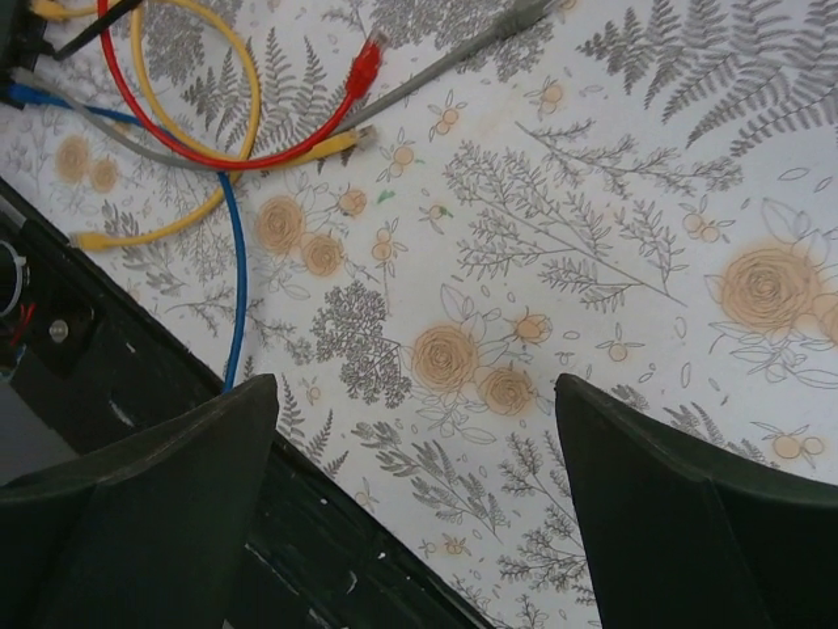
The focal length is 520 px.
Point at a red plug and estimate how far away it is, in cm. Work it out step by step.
Location: (368, 62)
Edge pixels: (351, 96), (383, 32)
Size in the image = √((383 - 351)² + (96 - 32)²) = 72 px
True size ≈ 4.7 cm
Depth = focal length · true size / size in the image = 520 · 4.7 / 72 = 33.9 cm
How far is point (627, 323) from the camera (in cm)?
27.3
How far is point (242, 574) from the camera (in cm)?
34.8
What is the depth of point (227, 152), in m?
0.366
